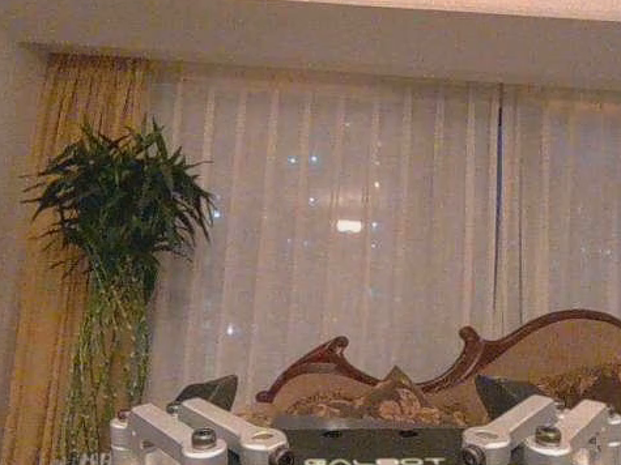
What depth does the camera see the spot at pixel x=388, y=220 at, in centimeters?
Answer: 296.7 centimeters.
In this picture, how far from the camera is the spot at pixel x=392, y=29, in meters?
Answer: 2.395 meters.
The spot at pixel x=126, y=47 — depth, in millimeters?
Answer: 2829 millimeters.
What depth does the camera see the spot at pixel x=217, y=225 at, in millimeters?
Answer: 2994 millimeters.
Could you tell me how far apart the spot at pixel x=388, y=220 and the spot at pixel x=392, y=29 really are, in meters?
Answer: 1.030 meters.
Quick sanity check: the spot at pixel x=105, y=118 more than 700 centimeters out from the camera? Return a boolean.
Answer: False
